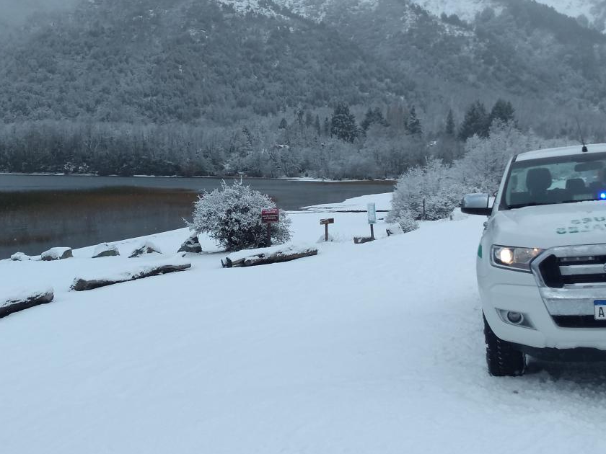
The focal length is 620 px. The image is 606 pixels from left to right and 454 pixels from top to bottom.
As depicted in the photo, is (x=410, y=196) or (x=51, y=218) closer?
(x=410, y=196)

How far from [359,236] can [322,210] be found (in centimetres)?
2256

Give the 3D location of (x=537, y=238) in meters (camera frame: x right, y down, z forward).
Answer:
(1.67, 0.08, 4.50)

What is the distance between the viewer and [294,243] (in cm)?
1608

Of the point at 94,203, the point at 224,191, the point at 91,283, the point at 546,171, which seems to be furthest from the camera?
the point at 94,203

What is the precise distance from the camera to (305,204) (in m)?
54.8

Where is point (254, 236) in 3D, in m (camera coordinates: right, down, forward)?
(-1.54, 0.30, 19.49)

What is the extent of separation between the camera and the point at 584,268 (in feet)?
14.1

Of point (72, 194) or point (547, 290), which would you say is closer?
point (547, 290)

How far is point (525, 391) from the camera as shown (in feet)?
15.7

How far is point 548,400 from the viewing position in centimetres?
458

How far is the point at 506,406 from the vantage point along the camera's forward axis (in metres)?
4.54

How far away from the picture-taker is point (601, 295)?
4.22m

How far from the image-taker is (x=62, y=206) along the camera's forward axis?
163 ft

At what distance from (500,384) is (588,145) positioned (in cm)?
281

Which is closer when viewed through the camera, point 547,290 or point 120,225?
point 547,290

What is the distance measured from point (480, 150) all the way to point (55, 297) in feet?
159

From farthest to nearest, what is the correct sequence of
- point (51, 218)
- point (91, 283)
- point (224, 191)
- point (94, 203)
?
point (94, 203)
point (51, 218)
point (224, 191)
point (91, 283)

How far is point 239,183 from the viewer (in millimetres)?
20123

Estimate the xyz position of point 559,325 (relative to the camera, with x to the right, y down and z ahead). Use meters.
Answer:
(1.74, 0.67, 4.34)

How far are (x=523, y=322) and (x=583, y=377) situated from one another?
926 millimetres

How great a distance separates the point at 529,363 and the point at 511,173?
1873 mm

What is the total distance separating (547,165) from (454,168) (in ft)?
163
